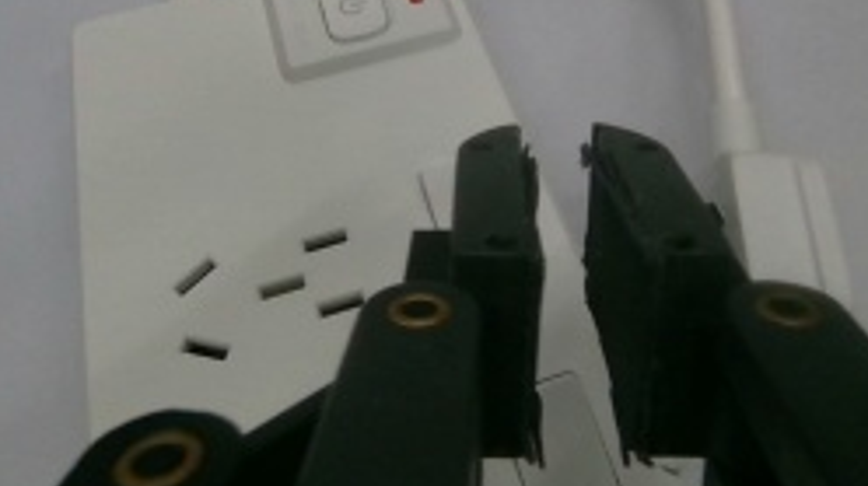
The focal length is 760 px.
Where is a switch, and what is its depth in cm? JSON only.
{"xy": [355, 12], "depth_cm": 16.4}
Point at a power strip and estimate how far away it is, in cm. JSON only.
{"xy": [281, 96], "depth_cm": 15.6}
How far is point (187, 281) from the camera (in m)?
0.13
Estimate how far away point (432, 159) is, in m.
0.15
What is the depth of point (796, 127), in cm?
18.1
